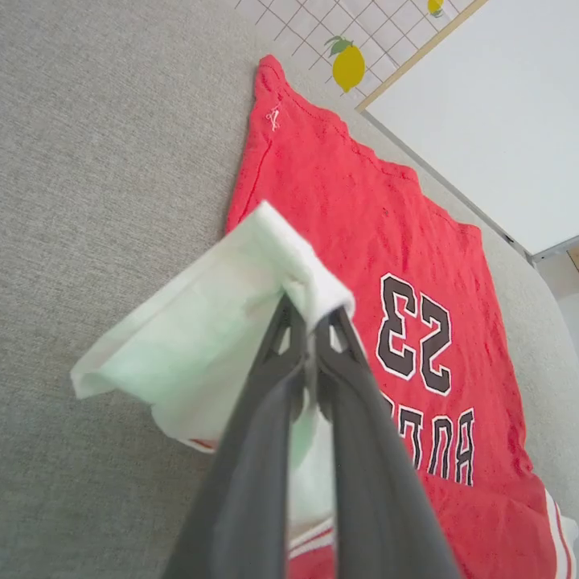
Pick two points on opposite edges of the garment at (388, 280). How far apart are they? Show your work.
Physical size ≈ 41.1 cm
Edge pixels: (255, 87), (569, 545)
Size in the image = √((569 − 255)² + (545 − 87)²) = 555 px
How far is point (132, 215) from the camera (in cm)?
18.7
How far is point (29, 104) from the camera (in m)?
0.17
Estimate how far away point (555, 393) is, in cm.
46.7
